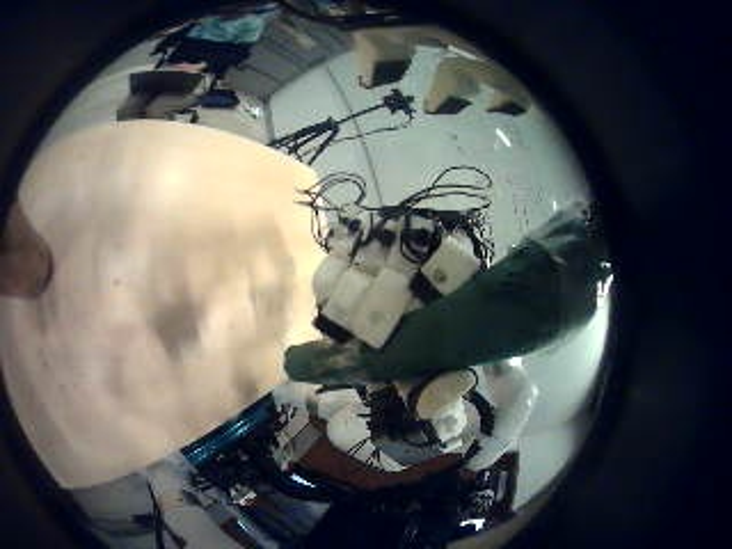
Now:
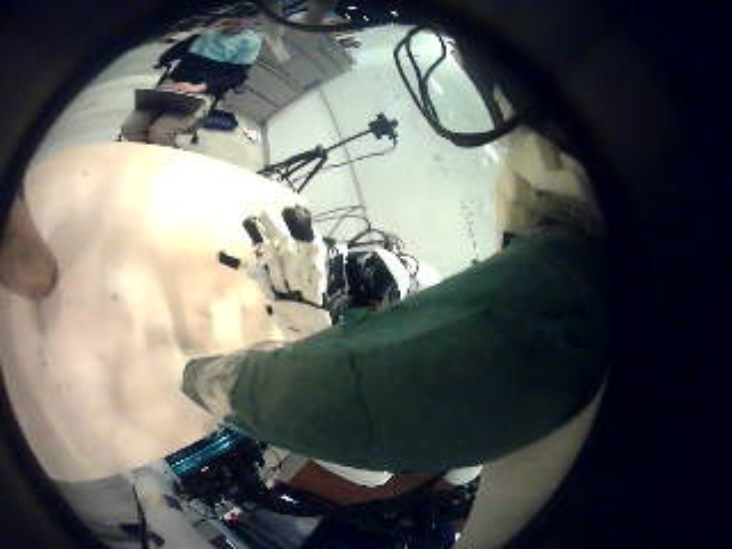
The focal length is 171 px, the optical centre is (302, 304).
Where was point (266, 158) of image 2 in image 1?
[270, 134]
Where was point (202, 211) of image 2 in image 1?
[208, 184]
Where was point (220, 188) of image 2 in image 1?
[227, 160]
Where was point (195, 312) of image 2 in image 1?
[205, 294]
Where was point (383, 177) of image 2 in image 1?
[396, 151]
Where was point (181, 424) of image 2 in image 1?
[196, 414]
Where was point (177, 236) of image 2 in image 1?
[181, 212]
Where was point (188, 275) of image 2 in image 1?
[196, 254]
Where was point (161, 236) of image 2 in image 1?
[164, 213]
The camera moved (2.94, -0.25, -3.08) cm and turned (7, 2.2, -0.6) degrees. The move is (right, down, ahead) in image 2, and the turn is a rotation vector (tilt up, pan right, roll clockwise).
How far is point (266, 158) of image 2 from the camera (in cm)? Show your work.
Match in image 1: (270, 134)
Lens distortion: too large to triangulate
Depth: about 150.6 cm
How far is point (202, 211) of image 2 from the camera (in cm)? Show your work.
Match in image 1: (208, 184)
Lens distortion: too large to triangulate
Depth: about 37.8 cm
